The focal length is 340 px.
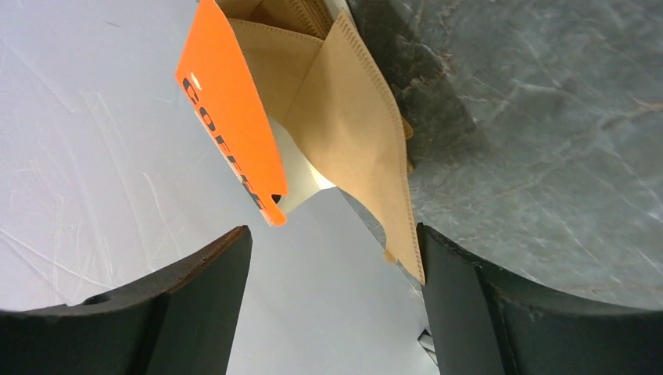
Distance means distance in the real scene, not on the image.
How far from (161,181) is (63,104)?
9.2 cm

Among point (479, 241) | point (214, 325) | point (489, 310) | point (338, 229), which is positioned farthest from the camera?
point (338, 229)

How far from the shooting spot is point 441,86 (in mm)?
145

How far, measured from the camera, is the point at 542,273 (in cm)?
17.4

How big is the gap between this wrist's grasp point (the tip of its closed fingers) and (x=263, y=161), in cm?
5.7

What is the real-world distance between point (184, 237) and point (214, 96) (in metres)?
0.161

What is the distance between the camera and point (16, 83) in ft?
0.827

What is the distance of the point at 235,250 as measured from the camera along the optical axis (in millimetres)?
122

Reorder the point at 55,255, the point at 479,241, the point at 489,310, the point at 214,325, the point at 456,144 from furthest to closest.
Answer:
the point at 55,255
the point at 479,241
the point at 456,144
the point at 214,325
the point at 489,310

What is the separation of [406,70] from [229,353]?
13.6 cm

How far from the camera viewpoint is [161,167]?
290 mm

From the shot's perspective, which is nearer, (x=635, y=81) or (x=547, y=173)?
(x=635, y=81)

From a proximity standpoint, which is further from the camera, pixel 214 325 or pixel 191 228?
pixel 191 228

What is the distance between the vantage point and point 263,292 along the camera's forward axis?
12.48 inches

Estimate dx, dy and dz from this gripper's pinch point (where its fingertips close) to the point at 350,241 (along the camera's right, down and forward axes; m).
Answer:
(0.016, 0.038, 0.212)

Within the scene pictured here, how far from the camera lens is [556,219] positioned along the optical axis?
14.6cm

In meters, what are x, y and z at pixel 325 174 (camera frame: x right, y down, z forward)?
(-0.007, -0.008, 0.211)

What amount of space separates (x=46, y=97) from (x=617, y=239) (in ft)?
1.215

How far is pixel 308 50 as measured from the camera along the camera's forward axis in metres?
0.157

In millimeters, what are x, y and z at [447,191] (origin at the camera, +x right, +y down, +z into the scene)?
(61, 2, 186)

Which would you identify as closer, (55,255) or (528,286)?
(528,286)

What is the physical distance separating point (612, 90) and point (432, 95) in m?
0.065

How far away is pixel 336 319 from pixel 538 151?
0.274 meters

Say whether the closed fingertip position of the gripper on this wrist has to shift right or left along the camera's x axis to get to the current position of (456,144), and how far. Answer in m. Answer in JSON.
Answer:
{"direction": "right", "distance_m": 0.058}

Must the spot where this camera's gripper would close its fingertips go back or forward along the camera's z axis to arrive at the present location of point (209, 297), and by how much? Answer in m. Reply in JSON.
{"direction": "back", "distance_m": 0.052}

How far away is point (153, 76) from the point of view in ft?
0.962

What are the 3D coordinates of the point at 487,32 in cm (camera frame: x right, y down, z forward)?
(5.2, -5.4, 11.6)
